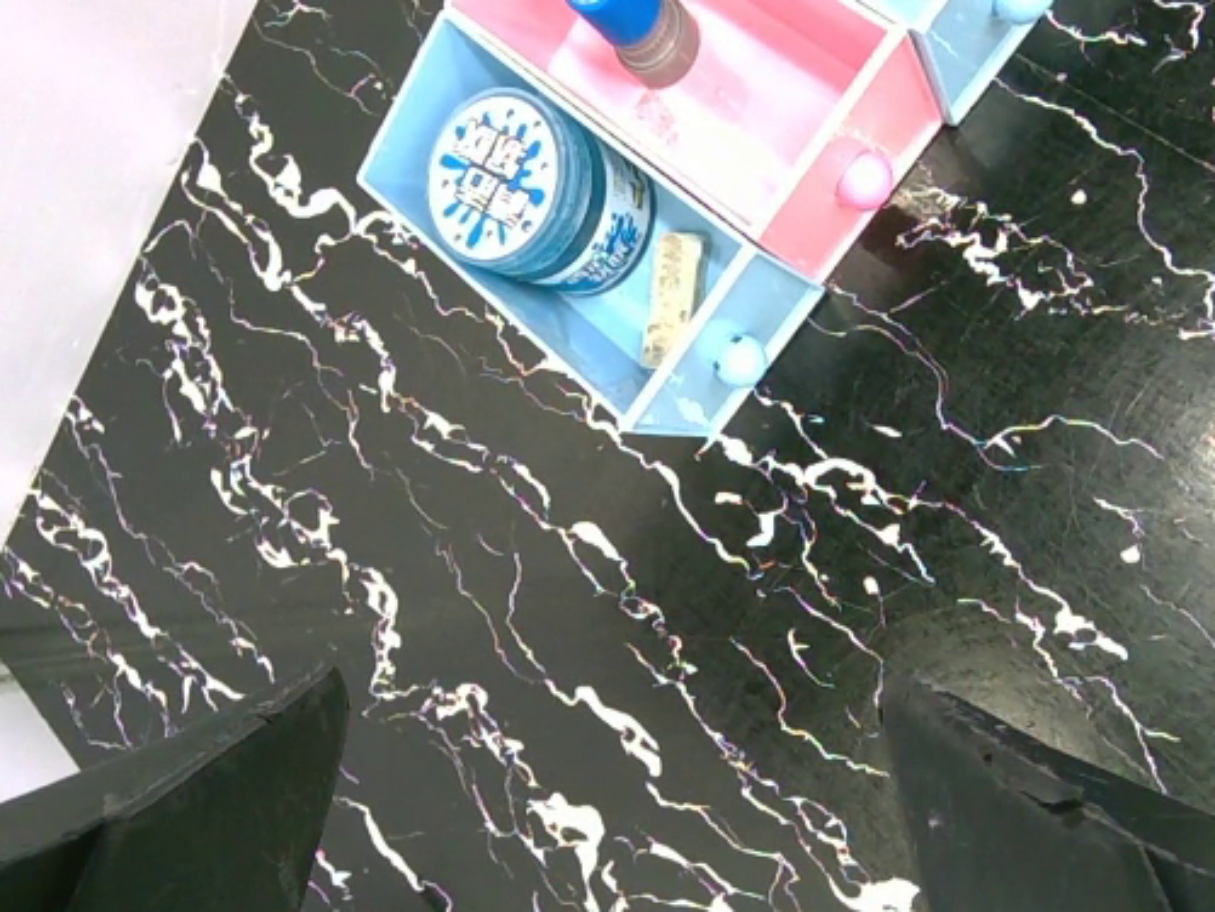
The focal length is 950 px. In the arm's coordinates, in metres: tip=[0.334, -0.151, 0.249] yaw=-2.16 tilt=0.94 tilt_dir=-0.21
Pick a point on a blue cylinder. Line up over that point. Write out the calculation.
Blue cylinder: pixel (624, 25)
Going straight down, the gripper lands at: (896, 604)
Gap right in the image ~ -0.090 m
Gap up in the image ~ 0.214 m
Image right, in the arm's axes = (cos(yaw), sin(yaw)) = (cos(-2.16), sin(-2.16)) = (-0.556, -0.831)
Image up, in the arm's axes = (-sin(yaw), cos(yaw)) = (0.831, -0.556)
Move = gap right * image right + gap up * image up = -0.090 * (-0.556, -0.831) + 0.214 * (0.831, -0.556) = (0.228, -0.044) m
New position = tip + move = (0.334, -0.151) + (0.228, -0.044) = (0.562, -0.195) m
Length of the move = sqrt(0.228**2 + (-0.044)**2) = 0.232 m
Already lined up (within 0.02 m)? 0.232 >= 0.02, so no
